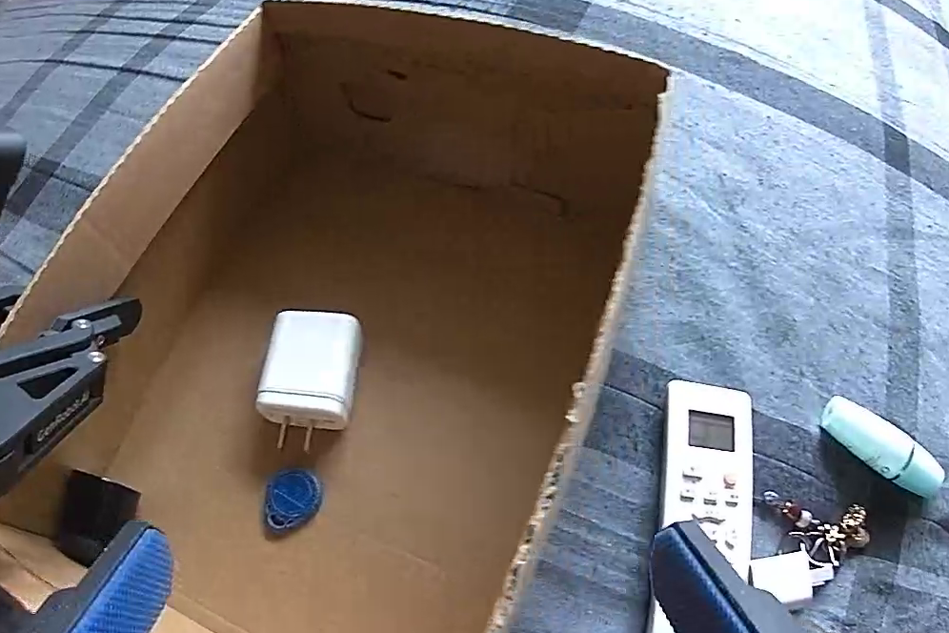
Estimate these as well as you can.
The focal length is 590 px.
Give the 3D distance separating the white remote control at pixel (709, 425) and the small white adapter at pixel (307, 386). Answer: ~7.5 inches.
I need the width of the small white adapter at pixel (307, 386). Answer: ~1.7 inches.
